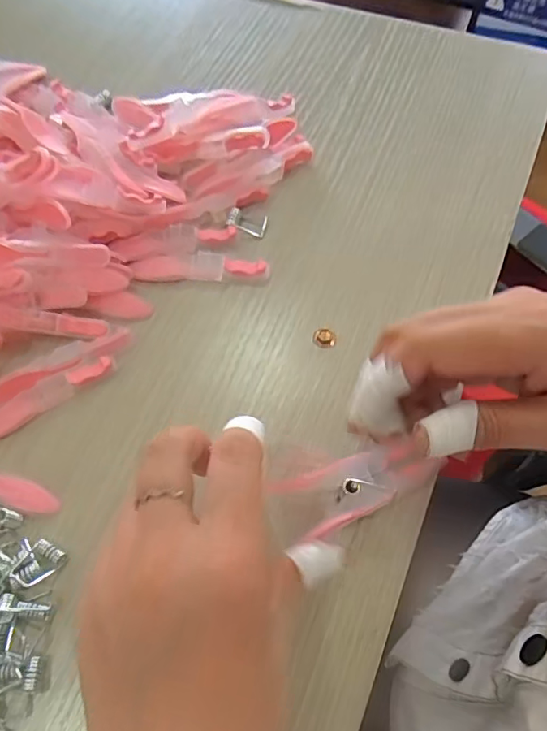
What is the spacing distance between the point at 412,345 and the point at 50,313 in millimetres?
183

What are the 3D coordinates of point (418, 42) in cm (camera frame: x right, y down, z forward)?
(9.9, -21.4, 41.4)

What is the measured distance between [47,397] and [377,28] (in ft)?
1.145

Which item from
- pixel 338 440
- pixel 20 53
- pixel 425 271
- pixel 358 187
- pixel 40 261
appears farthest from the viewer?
pixel 20 53

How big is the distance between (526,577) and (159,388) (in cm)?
24.3

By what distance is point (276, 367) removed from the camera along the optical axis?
27.8 cm

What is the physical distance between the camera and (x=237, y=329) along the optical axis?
290 mm

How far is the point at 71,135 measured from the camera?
1.092 feet

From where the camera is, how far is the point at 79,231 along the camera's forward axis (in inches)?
11.74

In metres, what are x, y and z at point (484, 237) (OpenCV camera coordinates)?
(0.119, -0.067, 0.318)

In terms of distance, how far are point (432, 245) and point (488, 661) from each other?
23.8cm

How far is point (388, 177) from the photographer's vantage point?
0.351m

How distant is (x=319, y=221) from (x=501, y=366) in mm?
167

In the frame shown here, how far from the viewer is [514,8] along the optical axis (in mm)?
1370

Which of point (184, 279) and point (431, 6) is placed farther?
point (431, 6)

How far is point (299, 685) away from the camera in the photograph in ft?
0.628

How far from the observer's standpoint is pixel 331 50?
0.405 metres

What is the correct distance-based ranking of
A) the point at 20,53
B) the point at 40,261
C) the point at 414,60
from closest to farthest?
the point at 40,261 → the point at 414,60 → the point at 20,53

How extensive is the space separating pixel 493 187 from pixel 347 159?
0.089m

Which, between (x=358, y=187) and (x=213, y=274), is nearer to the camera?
(x=213, y=274)

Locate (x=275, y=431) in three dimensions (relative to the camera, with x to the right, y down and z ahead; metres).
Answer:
(0.001, 0.036, 0.257)

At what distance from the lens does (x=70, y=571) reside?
0.709 ft
